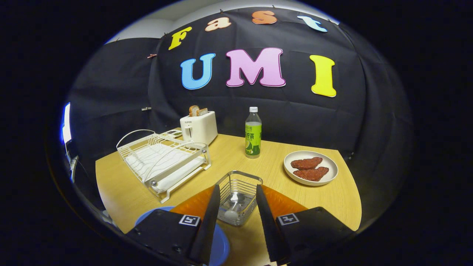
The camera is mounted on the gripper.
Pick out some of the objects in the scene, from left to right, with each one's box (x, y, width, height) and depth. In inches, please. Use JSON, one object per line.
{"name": "white dish rack", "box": [116, 129, 95, 75], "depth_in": 14.8}
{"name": "white toaster", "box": [180, 111, 38, 34], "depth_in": 19.3}
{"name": "blue letter U", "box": [180, 53, 35, 37], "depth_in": 28.7}
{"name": "bread slice", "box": [189, 105, 11, 11], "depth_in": 21.4}
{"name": "purple letter M", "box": [226, 48, 60, 39], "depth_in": 20.7}
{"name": "green drink bottle", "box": [245, 107, 17, 51], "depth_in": 15.8}
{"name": "white plate", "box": [283, 151, 55, 35], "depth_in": 13.8}
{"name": "brown steak", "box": [291, 157, 32, 13], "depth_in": 14.1}
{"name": "brown steak", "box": [293, 167, 36, 14], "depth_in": 11.9}
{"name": "yellow letter I", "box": [309, 55, 27, 42], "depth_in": 19.0}

